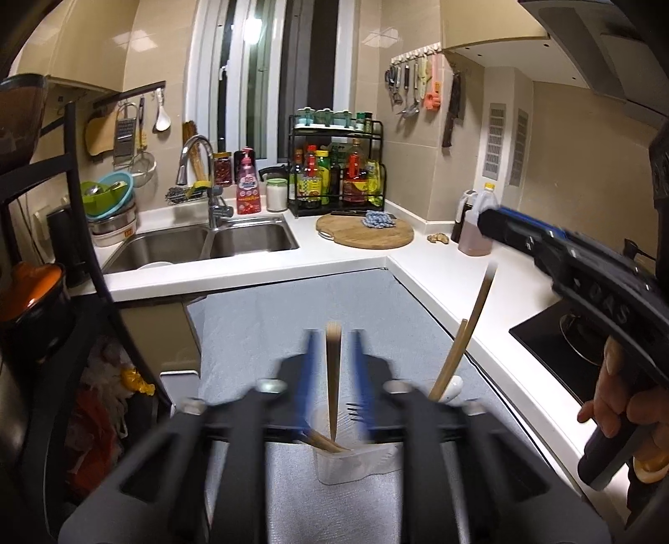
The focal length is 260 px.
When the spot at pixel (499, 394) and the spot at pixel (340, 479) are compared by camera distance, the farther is the spot at pixel (499, 394).
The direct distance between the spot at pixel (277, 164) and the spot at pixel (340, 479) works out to 120cm.
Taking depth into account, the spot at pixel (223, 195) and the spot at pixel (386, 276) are 80cm apart.
